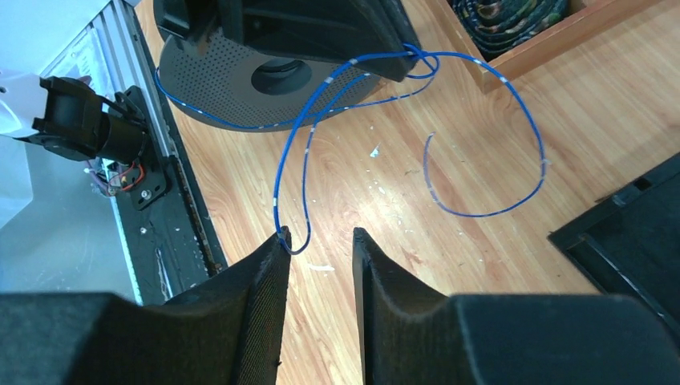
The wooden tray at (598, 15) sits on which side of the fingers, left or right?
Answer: Relative to the end effector, the wooden tray at (598, 15) falls on the right.
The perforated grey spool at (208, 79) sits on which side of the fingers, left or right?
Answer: Relative to the end effector, the perforated grey spool at (208, 79) falls on the left.
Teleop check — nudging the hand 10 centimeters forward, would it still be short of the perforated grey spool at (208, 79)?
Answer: yes
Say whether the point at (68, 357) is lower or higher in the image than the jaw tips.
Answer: In the image, the point at (68, 357) appears lower than the jaw tips.
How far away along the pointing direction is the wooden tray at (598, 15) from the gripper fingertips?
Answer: To be level with the wooden tray at (598, 15), the gripper must still advance 20.4 centimeters.
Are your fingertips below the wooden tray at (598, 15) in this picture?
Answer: Yes.
